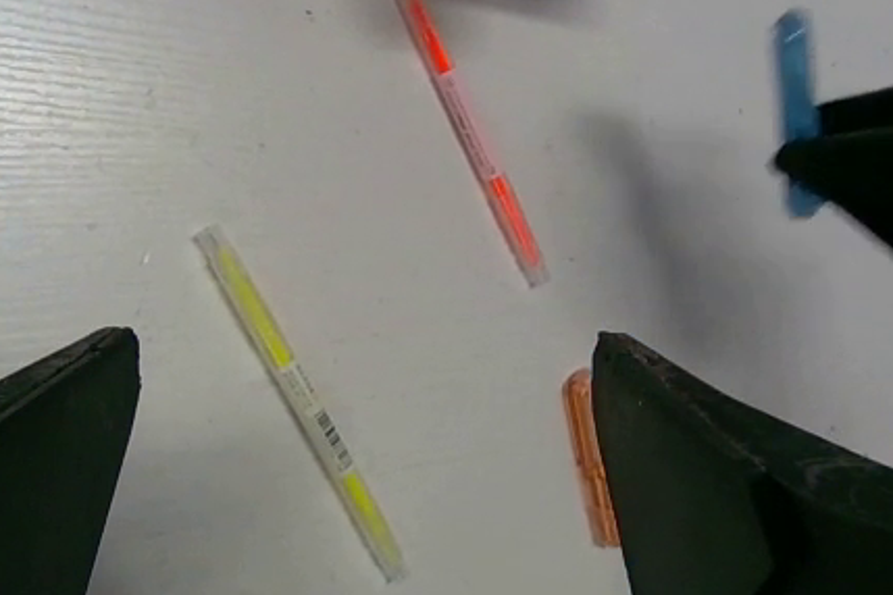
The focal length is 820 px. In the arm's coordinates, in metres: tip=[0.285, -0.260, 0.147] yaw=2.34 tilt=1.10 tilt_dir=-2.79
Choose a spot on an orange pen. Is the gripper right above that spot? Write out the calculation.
Orange pen: at (465, 117)
Spot straight below the gripper: (111, 333)
Offset right in the image ≈ 0.137 m
Offset up in the image ≈ 0.086 m
Image right, in the arm's axes = (cos(yaw), sin(yaw)) = (cos(2.34), sin(2.34)) = (-0.696, 0.718)
Image up, in the arm's axes = (-sin(yaw), cos(yaw)) = (-0.718, -0.696)
Move = offset right · image right + offset up · image up = 0.137 · (-0.696, 0.718) + 0.086 · (-0.718, -0.696) = (-0.157, 0.039) m
Target = tip + move = (0.285, -0.260) + (-0.157, 0.039) = (0.128, -0.221) m
Distance to move = √((-0.157)² + 0.039²) = 0.162 m
Lined up (within 0.02 m)? 0.162 ≥ 0.02, so no
